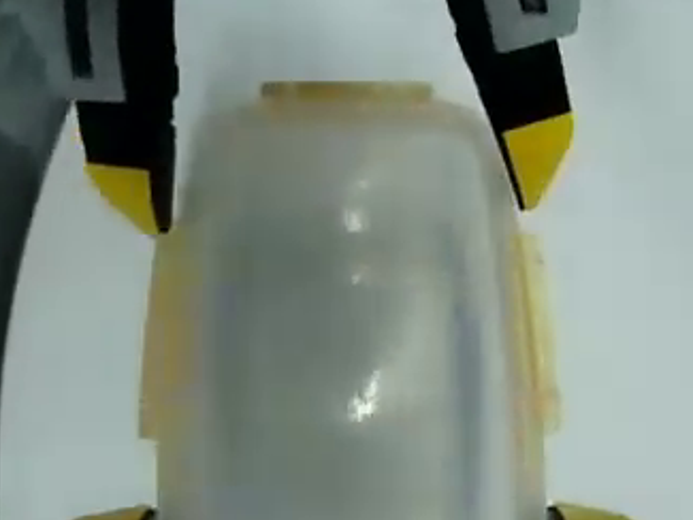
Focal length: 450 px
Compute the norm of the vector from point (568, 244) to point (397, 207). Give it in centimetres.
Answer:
approximately 9.1cm
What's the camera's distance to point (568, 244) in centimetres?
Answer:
approximately 21.3cm
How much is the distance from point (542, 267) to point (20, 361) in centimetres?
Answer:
approximately 27.3cm
